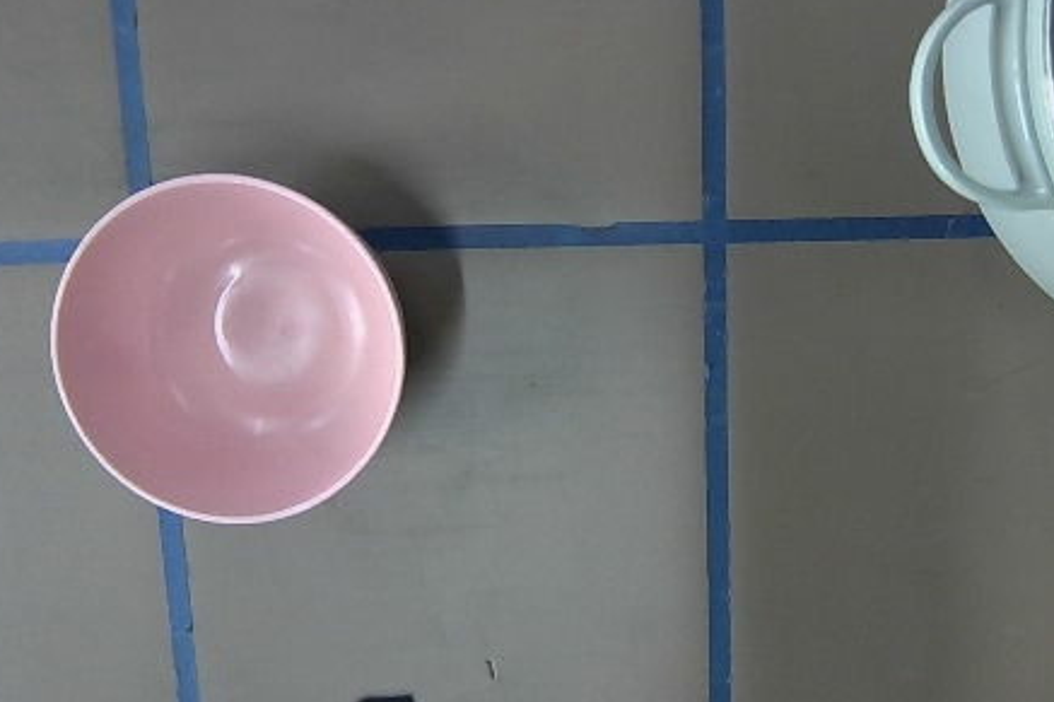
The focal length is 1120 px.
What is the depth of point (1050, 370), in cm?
47.5
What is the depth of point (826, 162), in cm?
46.3
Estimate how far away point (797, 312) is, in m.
0.473
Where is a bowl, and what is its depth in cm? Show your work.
Pixel: (227, 322)
Endpoints: (51, 348), (403, 348)
Size in pixels = 403 - 51 = 352 px
Real size ≈ 13.4 cm
Distance from the camera = focal length × real size / size in pixels = 1120 × 13.4 / 352 = 42.6 cm
